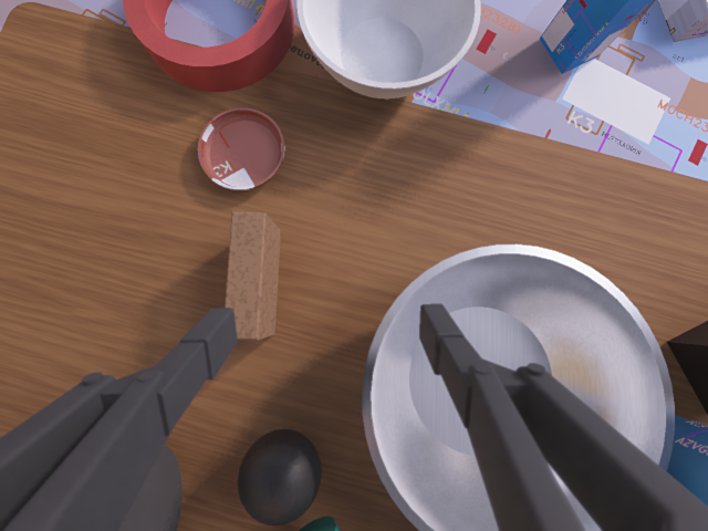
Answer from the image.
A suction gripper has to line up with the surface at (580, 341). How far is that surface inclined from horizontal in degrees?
54
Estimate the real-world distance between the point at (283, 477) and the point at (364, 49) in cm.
25.9
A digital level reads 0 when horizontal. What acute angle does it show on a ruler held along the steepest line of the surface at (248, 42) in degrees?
0
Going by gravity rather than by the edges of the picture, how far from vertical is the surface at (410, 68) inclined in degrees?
90
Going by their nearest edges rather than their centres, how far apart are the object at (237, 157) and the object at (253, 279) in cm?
2.4
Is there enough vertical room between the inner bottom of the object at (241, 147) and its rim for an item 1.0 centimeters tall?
No
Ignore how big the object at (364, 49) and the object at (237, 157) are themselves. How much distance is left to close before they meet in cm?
4.4
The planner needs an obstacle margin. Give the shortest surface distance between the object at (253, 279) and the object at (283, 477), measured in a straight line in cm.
5.0
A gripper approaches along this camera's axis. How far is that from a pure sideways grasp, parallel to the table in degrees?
82
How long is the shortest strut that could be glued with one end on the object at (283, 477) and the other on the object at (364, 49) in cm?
19.0
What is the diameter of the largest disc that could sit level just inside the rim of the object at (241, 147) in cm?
5.1
